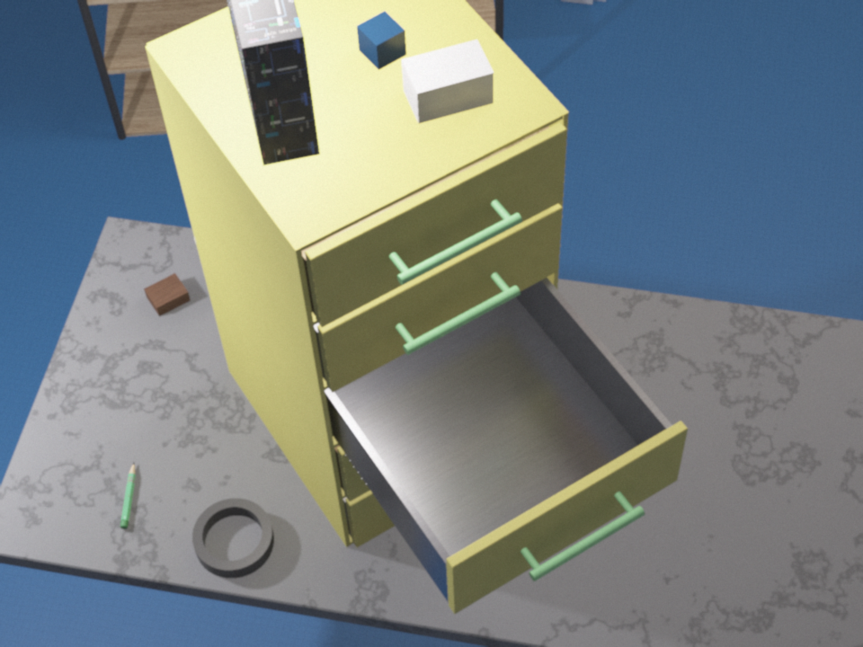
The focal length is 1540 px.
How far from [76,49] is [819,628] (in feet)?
7.002

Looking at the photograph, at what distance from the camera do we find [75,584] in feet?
8.534

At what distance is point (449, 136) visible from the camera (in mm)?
1517

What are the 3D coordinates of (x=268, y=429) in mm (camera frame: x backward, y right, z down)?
(-2054, -218, 141)

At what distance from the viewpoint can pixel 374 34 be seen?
155.0 cm

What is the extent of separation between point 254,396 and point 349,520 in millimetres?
233

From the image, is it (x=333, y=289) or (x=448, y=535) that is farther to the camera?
(x=448, y=535)

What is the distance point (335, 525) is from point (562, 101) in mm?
1486

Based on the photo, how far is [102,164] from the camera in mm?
3131

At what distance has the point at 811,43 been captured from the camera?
3262 millimetres

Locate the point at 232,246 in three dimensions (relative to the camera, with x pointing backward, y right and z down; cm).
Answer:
(-169.2, -21.9, -8.5)

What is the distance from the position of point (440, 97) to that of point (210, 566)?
28.65 inches

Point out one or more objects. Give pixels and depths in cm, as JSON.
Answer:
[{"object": "block", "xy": [167, 294], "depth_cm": 216.5}]

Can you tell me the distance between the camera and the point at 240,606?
256.9cm

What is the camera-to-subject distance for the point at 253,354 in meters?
1.887

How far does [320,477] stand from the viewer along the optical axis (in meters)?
1.885

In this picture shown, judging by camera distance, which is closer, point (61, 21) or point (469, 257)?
point (469, 257)

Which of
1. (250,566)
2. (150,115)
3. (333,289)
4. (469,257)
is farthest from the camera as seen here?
(150,115)
